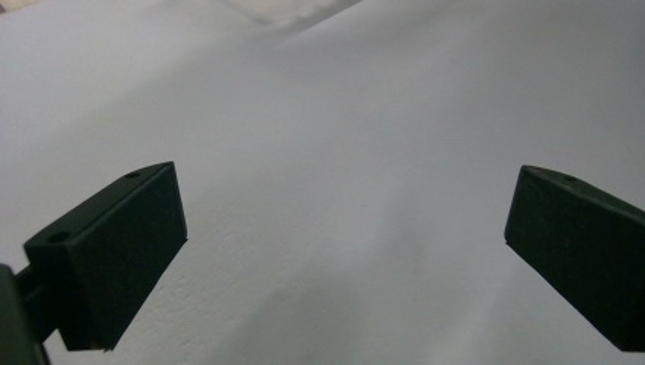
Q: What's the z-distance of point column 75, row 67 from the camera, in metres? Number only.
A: 0.247
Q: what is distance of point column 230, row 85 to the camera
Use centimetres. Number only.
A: 22.6
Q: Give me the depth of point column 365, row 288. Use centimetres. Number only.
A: 14.0
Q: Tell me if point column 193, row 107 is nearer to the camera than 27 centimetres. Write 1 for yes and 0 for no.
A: 1
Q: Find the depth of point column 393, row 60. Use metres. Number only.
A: 0.239
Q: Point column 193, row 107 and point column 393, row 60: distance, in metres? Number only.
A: 0.143
